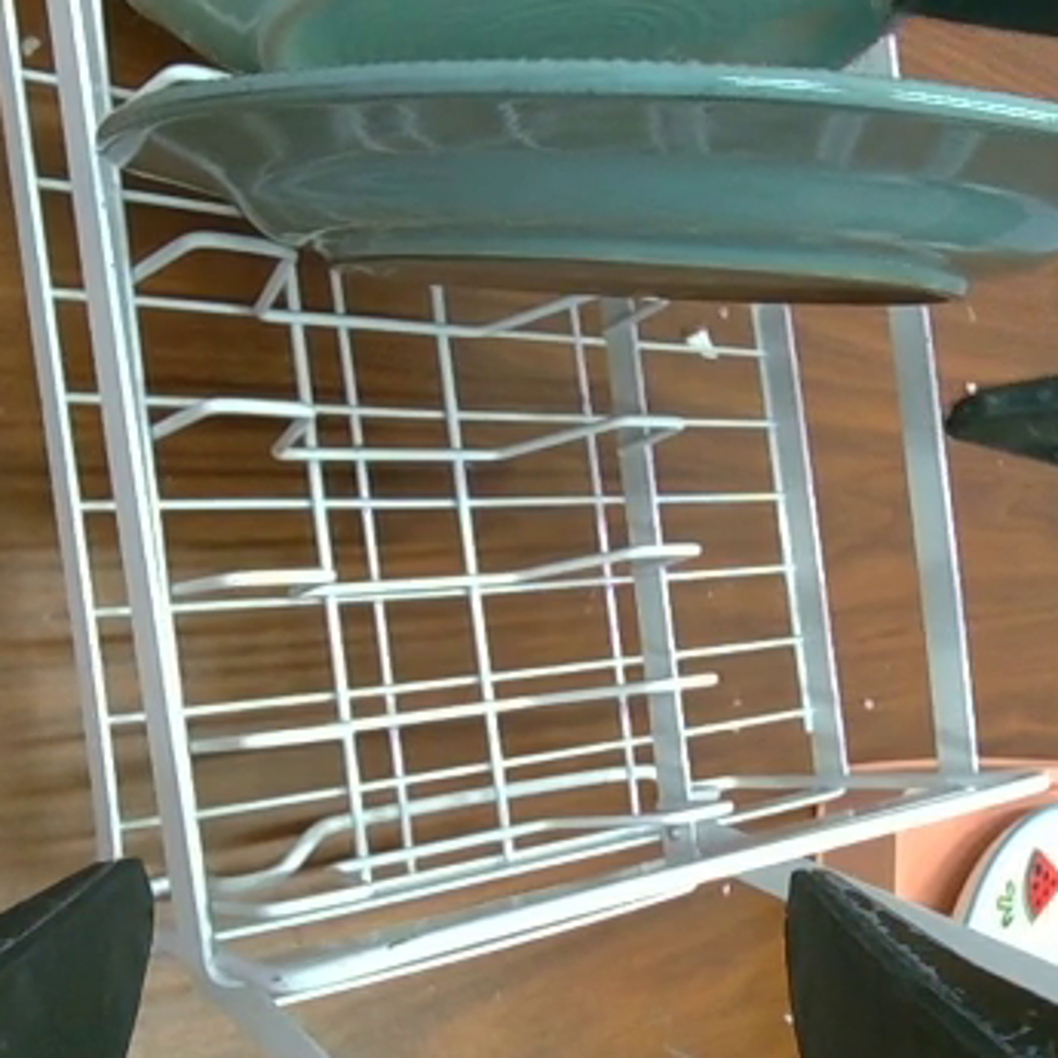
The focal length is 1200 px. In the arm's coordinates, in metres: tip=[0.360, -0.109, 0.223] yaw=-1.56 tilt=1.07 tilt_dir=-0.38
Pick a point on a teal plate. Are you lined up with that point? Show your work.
Teal plate: at (559, 176)
Spot straight below the gripper: (177, 860)
Offset right in the image ≈ 0.019 m
Offset up in the image ≈ 0.102 m
Image right, in the arm's axes = (cos(yaw), sin(yaw)) = (cos(-1.56), sin(-1.56)) = (0.011, -1.000)
Image up, in the arm's axes = (-sin(yaw), cos(yaw)) = (1.000, 0.011)
Move = offset right × image right + offset up × image up = 0.019 × (0.011, -1.000) + 0.102 × (1.000, 0.011) = (0.102, -0.018) m
Target = tip + move = (0.360, -0.109) + (0.102, -0.018) = (0.462, -0.127) m
Distance to move = √(0.102² + (-0.018)²) = 0.104 m
Lined up (within 0.02 m)? 0.104 ≥ 0.02, so no
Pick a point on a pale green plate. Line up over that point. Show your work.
Pale green plate: at (253, 7)
Spot straight below the gripper: (177, 860)
Offset right in the image ≈ 0.001 m
Offset up in the image ≈ 0.166 m
Image right, in the arm's axes = (cos(yaw), sin(yaw)) = (cos(-1.56), sin(-1.56)) = (0.011, -1.000)
Image up, in the arm's axes = (-sin(yaw), cos(yaw)) = (1.000, 0.011)
Move = offset right × image right + offset up × image up = 0.001 × (0.011, -1.000) + 0.166 × (1.000, 0.011) = (0.166, 0.001) m
Target = tip + move = (0.360, -0.109) + (0.166, 0.001) = (0.526, -0.108) m
Distance to move = √(0.166² + 0.001²) = 0.166 m
Lined up before moving (within 0.02 m)? 0.166 ≥ 0.02, so no
